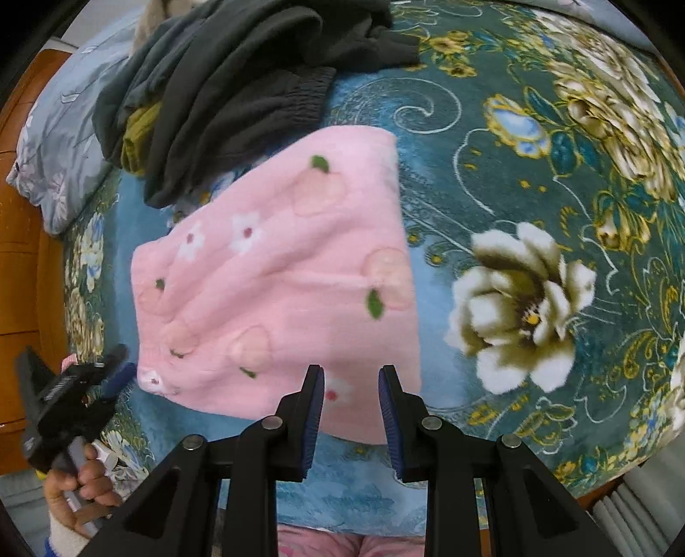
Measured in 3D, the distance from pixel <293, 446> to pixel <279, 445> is 0.5 cm.
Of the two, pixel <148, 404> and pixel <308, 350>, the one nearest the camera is pixel <308, 350>.
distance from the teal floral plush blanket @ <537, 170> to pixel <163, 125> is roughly 41.8 cm
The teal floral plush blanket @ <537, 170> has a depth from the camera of 19.2 cm.
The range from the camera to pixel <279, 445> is 7.0 cm.
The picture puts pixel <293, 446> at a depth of 7.0 cm.
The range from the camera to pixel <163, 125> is 23.5 cm.
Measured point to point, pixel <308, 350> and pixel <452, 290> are 13.6 cm apart.
